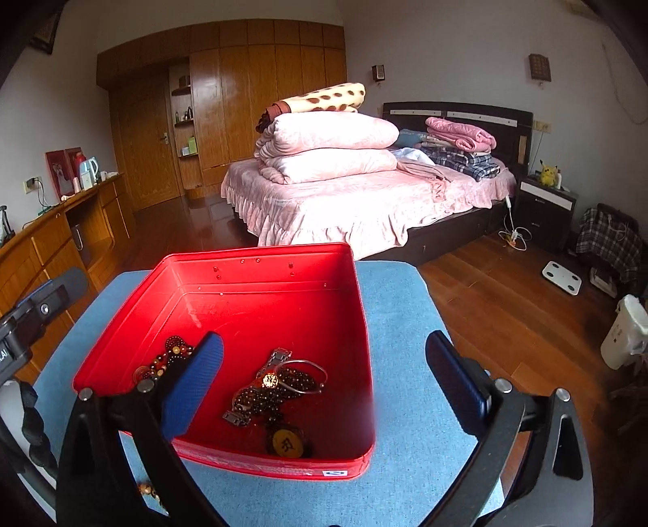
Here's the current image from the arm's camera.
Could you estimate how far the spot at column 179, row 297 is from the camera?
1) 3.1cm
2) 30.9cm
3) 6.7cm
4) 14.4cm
2

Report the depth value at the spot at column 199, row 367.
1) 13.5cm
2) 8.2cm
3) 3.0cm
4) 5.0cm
2

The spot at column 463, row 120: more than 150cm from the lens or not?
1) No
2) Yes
2

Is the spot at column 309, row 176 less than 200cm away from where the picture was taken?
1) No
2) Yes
2

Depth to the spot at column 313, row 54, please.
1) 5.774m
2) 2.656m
2

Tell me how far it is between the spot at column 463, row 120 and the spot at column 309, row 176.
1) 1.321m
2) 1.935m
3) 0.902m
2

